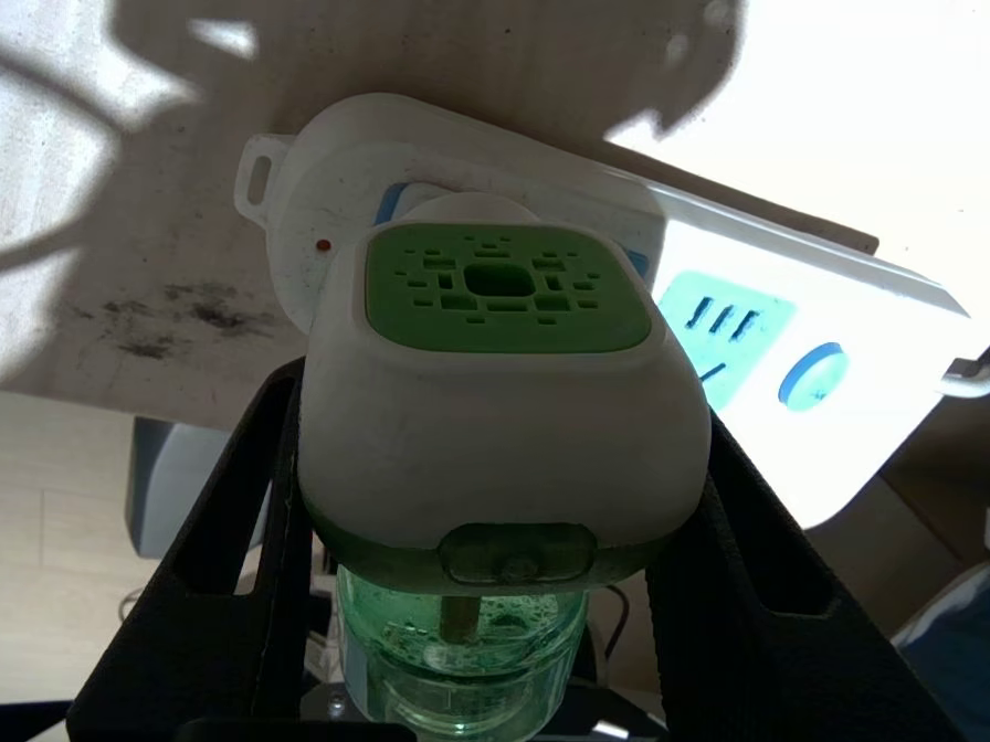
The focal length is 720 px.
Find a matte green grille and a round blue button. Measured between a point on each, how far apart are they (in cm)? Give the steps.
Matte green grille: at (482, 288), depth ≈ 10.3 cm
Round blue button: at (815, 377), depth ≈ 20.8 cm
Gap across the image ≈ 10.7 cm
Depth gap = 20.8 − 10.3 = 10.5 cm
Distance = √(gap across the image² + depth gap²) = √(10.7² + 10.5²) = 15.0 cm
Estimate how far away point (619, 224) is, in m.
0.170
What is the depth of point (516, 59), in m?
0.165
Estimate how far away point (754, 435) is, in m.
0.225
